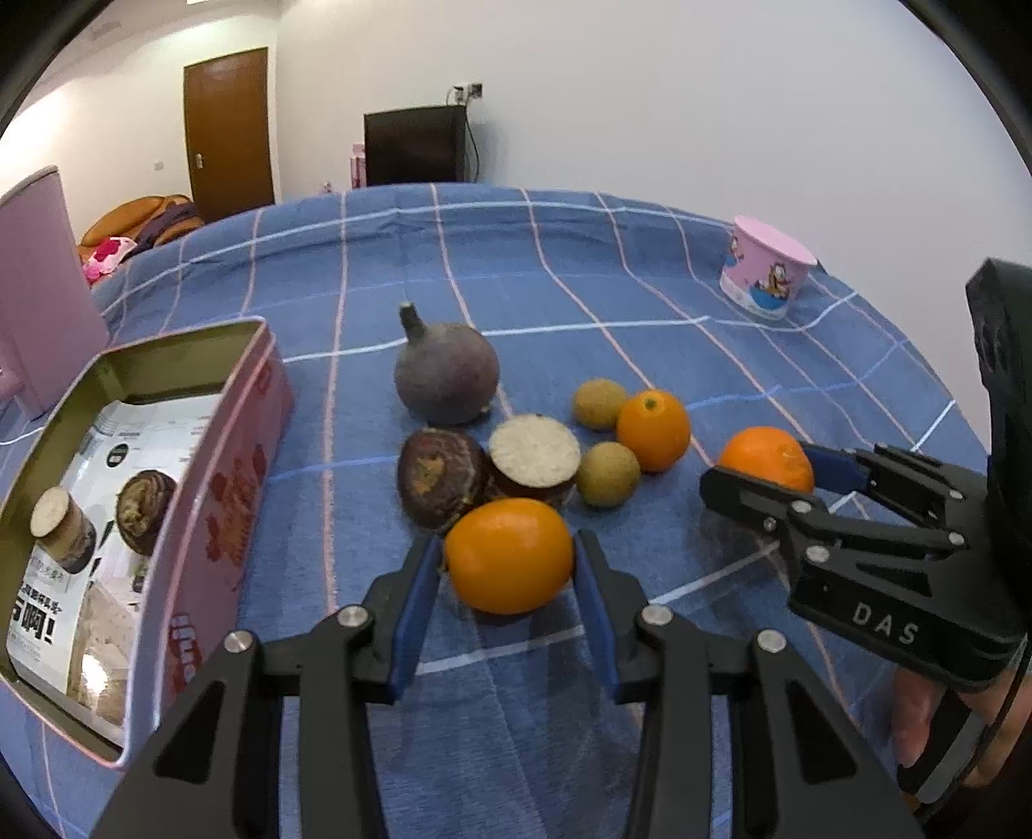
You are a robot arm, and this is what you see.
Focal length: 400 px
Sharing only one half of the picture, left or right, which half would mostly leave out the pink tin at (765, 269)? left
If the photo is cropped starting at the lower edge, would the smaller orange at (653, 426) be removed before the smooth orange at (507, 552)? no
